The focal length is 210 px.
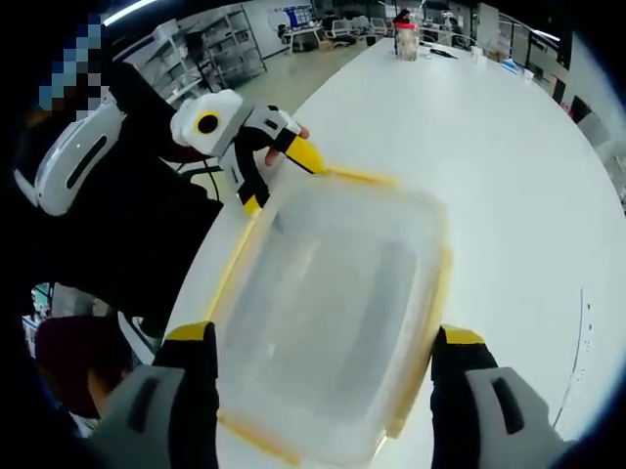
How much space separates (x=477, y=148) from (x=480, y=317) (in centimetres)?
27.2

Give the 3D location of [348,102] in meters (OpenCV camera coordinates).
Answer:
(0.054, -0.291, 0.369)

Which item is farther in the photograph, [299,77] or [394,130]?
[299,77]

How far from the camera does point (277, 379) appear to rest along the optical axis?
16.2cm

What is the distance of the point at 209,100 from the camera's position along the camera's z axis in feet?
0.499

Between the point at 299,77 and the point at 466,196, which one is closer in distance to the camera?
the point at 466,196

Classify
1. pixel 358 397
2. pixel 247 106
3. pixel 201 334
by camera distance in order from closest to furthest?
pixel 201 334 → pixel 358 397 → pixel 247 106

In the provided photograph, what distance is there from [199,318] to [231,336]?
0.182 ft

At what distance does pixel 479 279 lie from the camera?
166 millimetres

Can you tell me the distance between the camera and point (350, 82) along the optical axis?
43.0 cm

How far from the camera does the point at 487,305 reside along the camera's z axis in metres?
0.152

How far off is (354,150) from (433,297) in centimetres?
24.5

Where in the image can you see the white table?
[509, 137]

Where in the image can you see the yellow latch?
(357, 176)

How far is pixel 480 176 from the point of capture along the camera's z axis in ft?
0.734

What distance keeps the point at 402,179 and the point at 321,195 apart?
0.350ft

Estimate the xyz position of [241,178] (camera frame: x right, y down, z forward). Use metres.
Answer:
(-0.091, -0.067, 0.209)

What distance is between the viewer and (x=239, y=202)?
28.0 cm

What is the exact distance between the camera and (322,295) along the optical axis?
0.196m
